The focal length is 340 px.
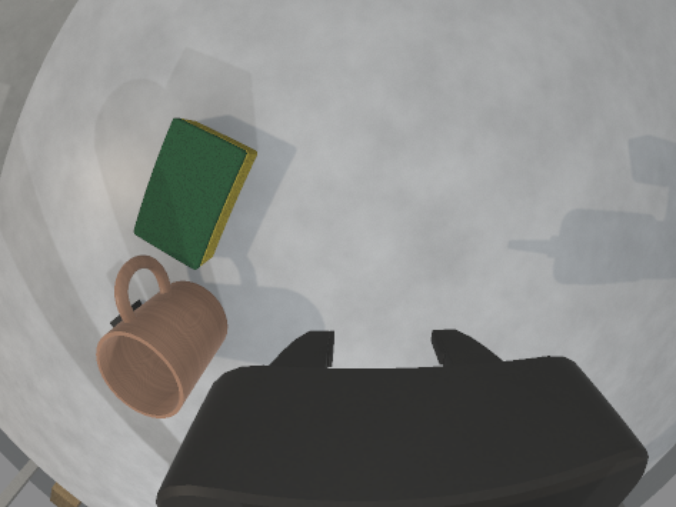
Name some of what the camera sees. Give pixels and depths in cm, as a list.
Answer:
- mug (166,329): 20.1 cm
- sponge (192,192): 21.4 cm

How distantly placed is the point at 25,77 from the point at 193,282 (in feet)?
1.75

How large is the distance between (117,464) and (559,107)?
68.1 cm

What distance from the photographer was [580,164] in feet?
0.74

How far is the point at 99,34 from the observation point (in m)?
0.21

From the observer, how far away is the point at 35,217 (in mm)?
260

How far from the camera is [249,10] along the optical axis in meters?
0.21

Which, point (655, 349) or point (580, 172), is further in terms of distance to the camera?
point (655, 349)

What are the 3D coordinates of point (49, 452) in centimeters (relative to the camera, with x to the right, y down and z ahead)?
(-52.8, 36.9, 38.7)

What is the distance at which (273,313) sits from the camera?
27.3 centimetres

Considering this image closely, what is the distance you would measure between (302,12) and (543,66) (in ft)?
0.63

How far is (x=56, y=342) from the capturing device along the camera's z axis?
30.3cm

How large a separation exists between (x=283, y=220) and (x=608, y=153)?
0.933 feet

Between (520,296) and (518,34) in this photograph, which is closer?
(518,34)

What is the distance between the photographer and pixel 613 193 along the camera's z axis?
0.758 ft

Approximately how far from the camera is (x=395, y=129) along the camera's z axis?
22.9 cm

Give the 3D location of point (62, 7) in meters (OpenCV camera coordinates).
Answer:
(-0.455, -0.395, 0.317)

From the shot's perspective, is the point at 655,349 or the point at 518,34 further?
the point at 655,349
